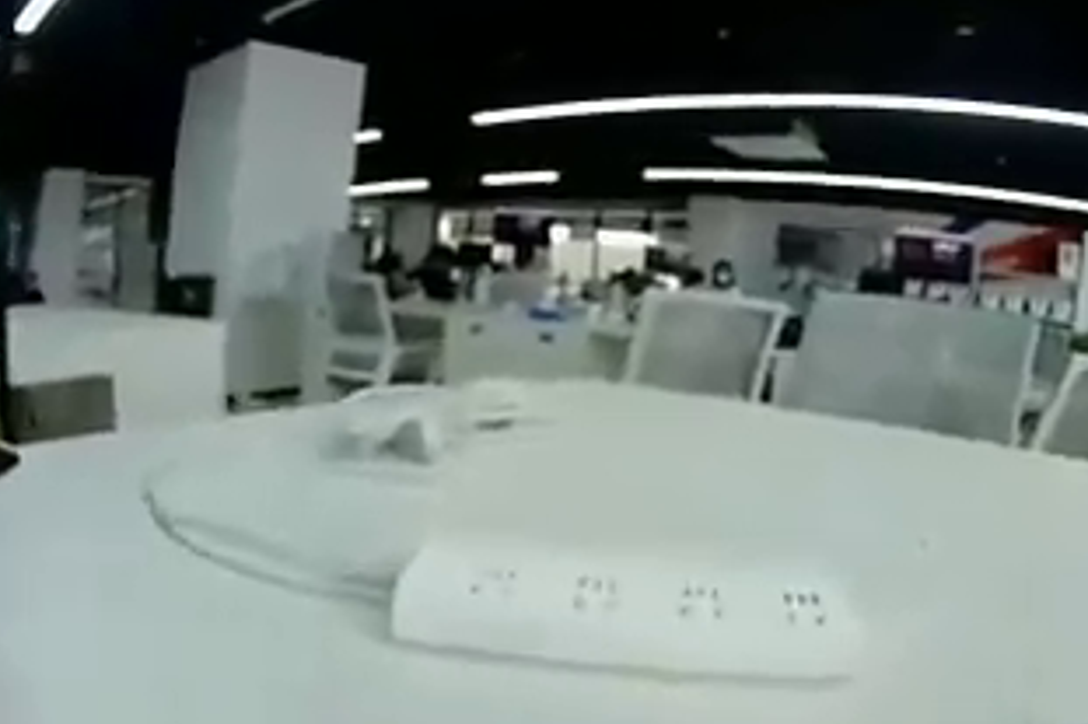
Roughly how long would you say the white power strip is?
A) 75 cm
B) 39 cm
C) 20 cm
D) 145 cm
C) 20 cm
